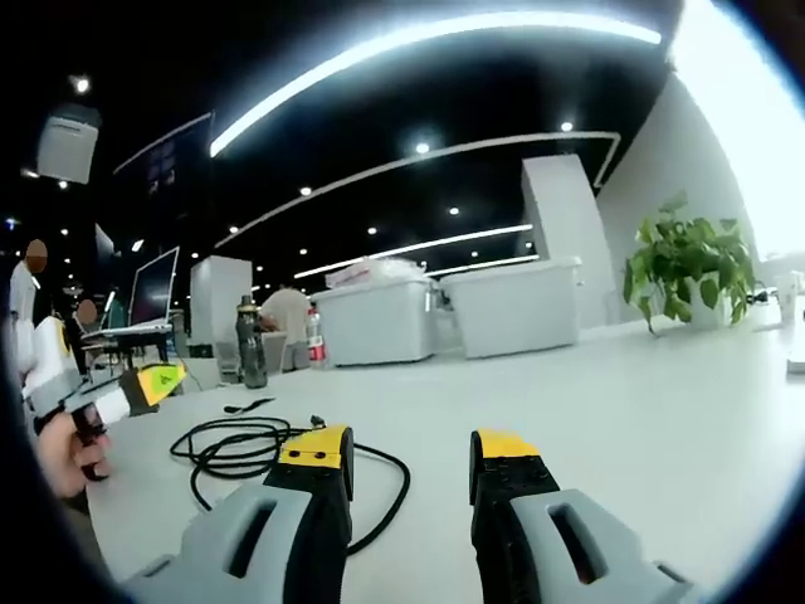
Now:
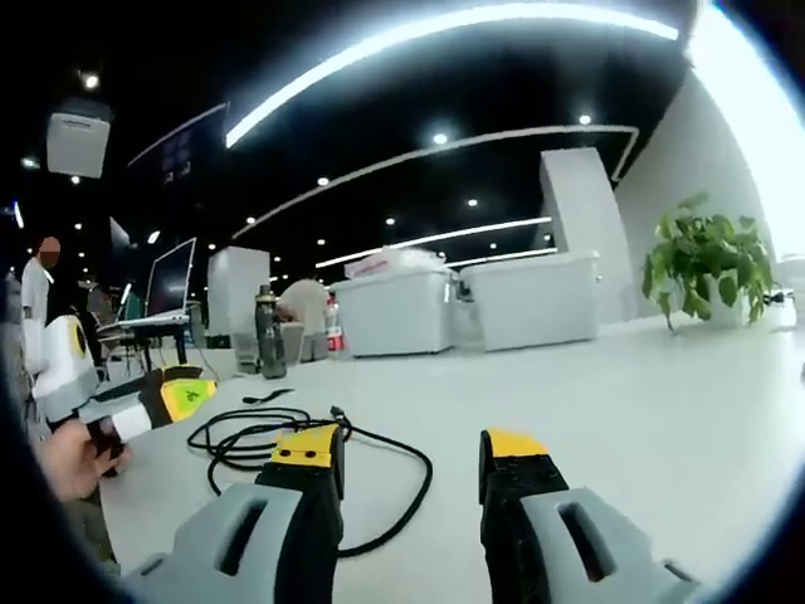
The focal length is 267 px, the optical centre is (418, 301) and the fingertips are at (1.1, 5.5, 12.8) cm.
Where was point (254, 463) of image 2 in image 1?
[236, 471]
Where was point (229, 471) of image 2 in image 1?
[211, 479]
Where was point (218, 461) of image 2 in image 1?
[200, 469]
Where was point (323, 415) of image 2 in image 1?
[303, 425]
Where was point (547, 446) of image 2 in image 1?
[537, 446]
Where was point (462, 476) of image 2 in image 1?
[443, 482]
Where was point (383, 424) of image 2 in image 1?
[362, 432]
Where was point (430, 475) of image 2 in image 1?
[408, 481]
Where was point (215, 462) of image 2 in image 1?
[197, 470]
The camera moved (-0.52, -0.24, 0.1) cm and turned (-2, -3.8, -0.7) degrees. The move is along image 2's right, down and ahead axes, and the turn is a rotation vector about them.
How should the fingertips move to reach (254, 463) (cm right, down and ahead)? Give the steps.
Match in image 1: (236, 471)
Lens distortion: too large to triangulate
Estimated depth ≈ 17.4 cm
Right of the camera ≈ -14.8 cm
Down from the camera ≈ 14.6 cm
From the fingertips = (right, down, depth) − fingertips = (-14.8, 14.6, 17.4) − (1.1, 5.5, 12.8) = (-15.9, 9.1, 4.6) cm
Between the fingers? no
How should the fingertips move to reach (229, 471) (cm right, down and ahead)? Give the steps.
Match in image 1: (211, 479)
Lens distortion: too large to triangulate
Estimated depth ≈ 15.2 cm
Right of the camera ≈ -16.4 cm
Down from the camera ≈ 14.7 cm
From the fingertips = (right, down, depth) − fingertips = (-16.4, 14.7, 15.2) − (1.1, 5.5, 12.8) = (-17.5, 9.2, 2.4) cm
Between the fingers? no
